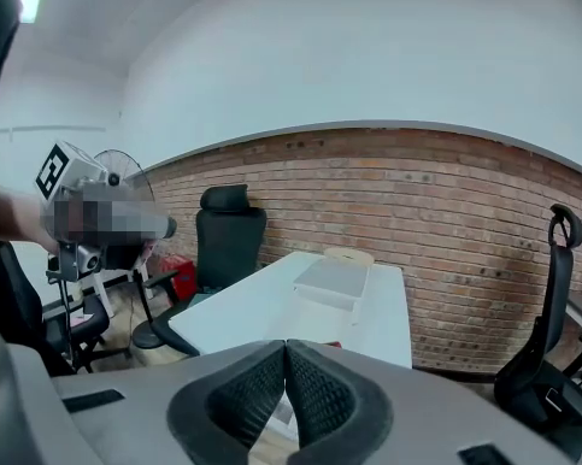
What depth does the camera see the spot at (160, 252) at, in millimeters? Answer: 1877 millimeters
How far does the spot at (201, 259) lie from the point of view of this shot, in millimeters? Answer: 1155 millimeters
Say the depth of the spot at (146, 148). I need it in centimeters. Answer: 151.8 centimeters
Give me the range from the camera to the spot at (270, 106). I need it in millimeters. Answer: 918 millimeters
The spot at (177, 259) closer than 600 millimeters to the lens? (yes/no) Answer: no
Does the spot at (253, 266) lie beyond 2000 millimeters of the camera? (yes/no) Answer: no
